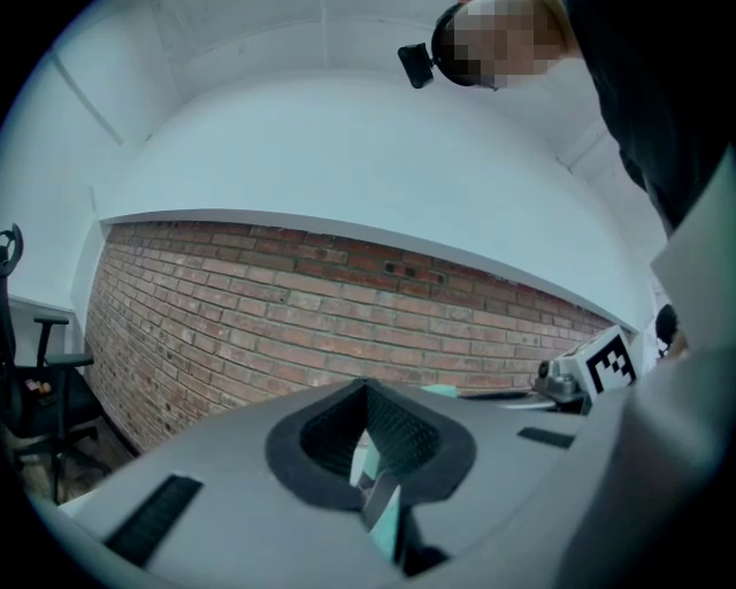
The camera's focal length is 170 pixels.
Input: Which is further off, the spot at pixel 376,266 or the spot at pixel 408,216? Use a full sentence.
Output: From the camera's viewpoint, the farther of the spot at pixel 376,266 and the spot at pixel 408,216 is the spot at pixel 376,266.
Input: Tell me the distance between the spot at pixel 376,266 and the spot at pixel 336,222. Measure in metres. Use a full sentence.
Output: Going straight from the spot at pixel 376,266 to the spot at pixel 336,222 covers 0.200 meters.
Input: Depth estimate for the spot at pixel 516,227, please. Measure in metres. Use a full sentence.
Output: As far as I can tell, the spot at pixel 516,227 is 0.522 meters from the camera.
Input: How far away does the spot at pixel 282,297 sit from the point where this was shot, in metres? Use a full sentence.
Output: The spot at pixel 282,297 is at a depth of 0.542 meters.
